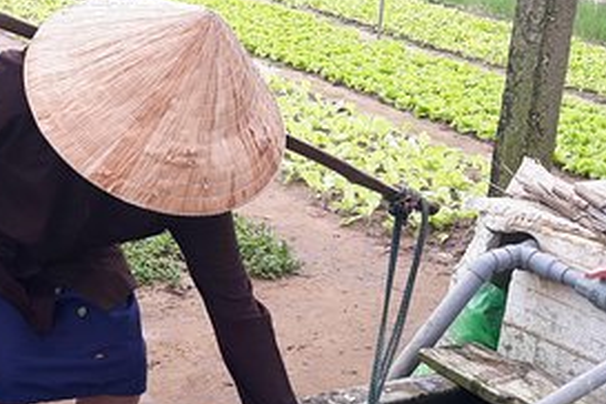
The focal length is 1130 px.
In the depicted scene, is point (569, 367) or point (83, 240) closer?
point (83, 240)

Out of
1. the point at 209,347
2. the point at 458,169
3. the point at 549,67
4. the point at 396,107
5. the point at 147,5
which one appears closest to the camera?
the point at 147,5

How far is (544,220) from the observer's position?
11.9ft

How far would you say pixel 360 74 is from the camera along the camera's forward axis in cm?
902

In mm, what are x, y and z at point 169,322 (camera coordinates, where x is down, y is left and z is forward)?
(496, 545, 4613)

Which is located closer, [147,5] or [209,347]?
[147,5]

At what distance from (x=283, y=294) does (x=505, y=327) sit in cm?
155

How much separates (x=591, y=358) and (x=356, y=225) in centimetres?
269

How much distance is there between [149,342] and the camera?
4409 millimetres

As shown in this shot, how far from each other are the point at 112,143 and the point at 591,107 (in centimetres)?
702

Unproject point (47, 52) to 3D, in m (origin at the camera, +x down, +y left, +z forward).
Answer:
(-0.29, 0.49, 2.11)

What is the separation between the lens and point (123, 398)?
2.74 m

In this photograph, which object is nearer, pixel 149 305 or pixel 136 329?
pixel 136 329

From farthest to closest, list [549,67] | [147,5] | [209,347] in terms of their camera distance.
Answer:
[549,67]
[209,347]
[147,5]

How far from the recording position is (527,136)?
570cm

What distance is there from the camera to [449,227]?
19.7 ft

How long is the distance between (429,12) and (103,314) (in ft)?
32.0

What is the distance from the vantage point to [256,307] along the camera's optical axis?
7.88 feet

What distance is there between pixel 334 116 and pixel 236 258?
536 centimetres

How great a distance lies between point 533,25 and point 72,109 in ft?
12.6

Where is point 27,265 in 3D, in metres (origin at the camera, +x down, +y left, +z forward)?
(0.15, 0.62, 2.52)

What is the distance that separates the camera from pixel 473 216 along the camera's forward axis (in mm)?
6028

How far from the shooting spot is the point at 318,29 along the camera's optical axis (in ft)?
34.9
